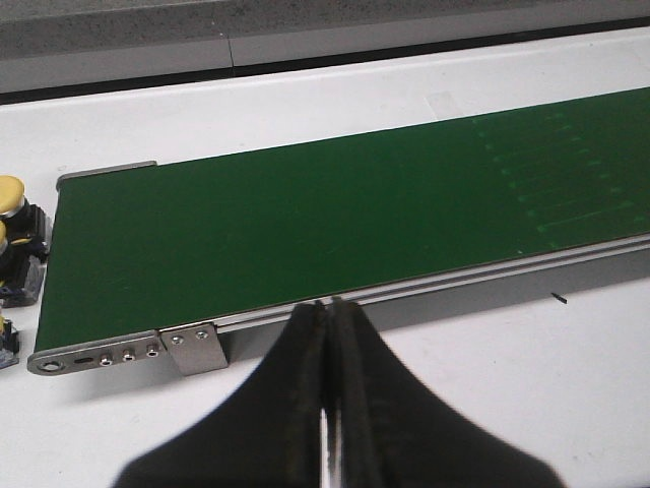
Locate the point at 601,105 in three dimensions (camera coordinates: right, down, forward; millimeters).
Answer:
(242, -102, 440)

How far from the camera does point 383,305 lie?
402 millimetres

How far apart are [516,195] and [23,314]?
397 mm

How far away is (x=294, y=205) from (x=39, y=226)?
0.22m

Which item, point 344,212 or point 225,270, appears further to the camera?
point 344,212

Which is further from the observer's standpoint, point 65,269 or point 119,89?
point 119,89

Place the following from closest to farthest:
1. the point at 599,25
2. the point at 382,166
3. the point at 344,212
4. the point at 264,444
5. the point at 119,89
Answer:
the point at 264,444
the point at 344,212
the point at 382,166
the point at 119,89
the point at 599,25

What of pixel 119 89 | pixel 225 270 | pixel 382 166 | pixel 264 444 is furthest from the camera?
pixel 119 89

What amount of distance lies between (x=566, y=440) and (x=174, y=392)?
0.27 meters

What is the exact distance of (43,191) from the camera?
0.48 metres

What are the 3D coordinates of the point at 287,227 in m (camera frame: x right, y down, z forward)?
(-0.028, 0.004, 0.365)

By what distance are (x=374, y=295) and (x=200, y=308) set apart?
115 millimetres

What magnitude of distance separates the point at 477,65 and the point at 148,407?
0.51 meters

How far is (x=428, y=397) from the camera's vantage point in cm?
7.7

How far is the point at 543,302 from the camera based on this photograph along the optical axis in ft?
1.32

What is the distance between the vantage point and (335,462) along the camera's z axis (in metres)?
0.10

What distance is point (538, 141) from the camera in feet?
1.37

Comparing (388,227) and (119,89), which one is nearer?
(388,227)

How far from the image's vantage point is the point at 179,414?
0.35 meters

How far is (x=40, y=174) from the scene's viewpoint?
0.49 meters

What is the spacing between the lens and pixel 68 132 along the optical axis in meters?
0.53

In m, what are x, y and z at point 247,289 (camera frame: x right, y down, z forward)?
(-0.053, 0.045, 0.333)

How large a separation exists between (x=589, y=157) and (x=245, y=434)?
0.41m
